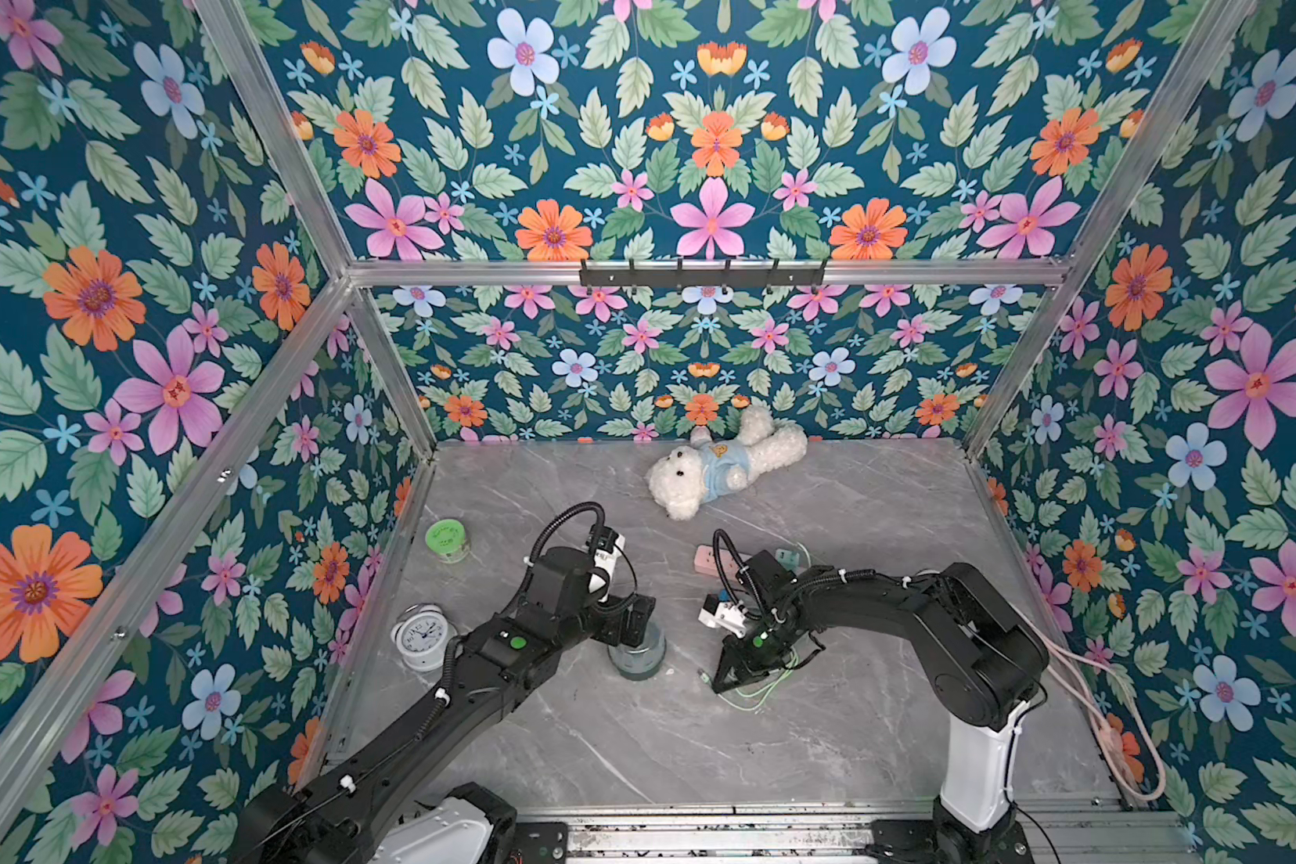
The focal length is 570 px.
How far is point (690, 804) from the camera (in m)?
0.813
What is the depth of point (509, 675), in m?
0.552
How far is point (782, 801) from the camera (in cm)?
80.6
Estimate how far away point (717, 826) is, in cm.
78.3
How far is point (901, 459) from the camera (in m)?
1.207
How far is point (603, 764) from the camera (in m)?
0.830
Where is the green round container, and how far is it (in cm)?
(445, 540), 101.9 cm
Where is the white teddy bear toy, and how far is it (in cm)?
(682, 478), 106.0 cm
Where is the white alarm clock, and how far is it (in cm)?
(422, 632), 92.3 cm
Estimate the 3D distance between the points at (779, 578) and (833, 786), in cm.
30.4
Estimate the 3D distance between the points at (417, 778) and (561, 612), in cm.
21.3
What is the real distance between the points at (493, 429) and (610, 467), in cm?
27.7
